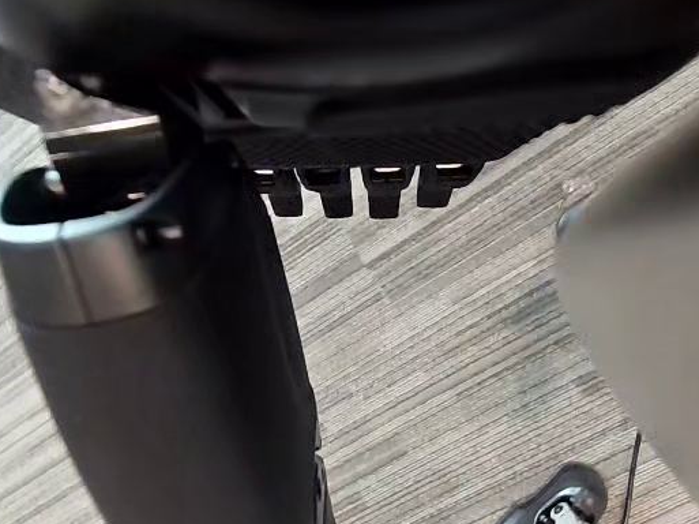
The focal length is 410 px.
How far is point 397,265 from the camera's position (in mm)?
587

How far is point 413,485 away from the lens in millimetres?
568

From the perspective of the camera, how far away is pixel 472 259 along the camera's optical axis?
562 mm

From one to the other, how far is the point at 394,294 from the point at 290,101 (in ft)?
1.790

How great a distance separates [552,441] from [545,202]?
0.307 meters

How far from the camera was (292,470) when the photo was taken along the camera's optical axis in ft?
0.199

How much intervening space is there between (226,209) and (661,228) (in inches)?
4.52

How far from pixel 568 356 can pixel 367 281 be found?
27.8 cm

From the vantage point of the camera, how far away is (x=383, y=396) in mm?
584

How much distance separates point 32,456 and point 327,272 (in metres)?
0.659

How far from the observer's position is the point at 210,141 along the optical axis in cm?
5.5

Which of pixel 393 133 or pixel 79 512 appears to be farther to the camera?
pixel 79 512

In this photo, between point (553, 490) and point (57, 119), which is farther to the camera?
point (553, 490)

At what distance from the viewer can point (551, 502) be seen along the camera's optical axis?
503mm

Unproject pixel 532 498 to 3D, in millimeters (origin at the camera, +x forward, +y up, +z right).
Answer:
(521, -302, 233)

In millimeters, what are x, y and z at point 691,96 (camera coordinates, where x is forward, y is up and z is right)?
(513, 202, 418)

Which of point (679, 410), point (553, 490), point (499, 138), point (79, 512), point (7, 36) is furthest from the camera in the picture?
point (79, 512)

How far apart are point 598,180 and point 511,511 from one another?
439 mm

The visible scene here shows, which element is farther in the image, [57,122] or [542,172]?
[542,172]

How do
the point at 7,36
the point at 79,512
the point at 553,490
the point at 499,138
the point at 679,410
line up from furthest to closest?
the point at 79,512
the point at 553,490
the point at 679,410
the point at 499,138
the point at 7,36

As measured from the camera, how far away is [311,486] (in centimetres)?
6.9

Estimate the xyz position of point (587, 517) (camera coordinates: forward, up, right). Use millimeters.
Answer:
(489, -306, 286)

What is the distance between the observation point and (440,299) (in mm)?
569
